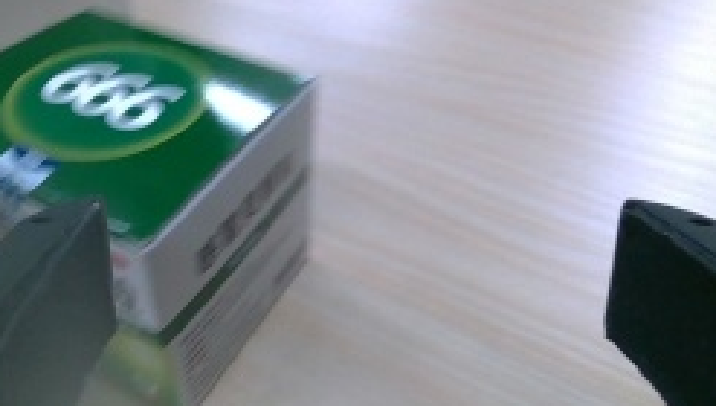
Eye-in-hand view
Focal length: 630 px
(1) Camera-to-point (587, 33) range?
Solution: 0.365 m
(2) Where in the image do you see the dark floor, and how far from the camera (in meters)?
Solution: I can't tell, because I don't see any dark floor.
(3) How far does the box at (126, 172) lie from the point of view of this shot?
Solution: 0.142 m
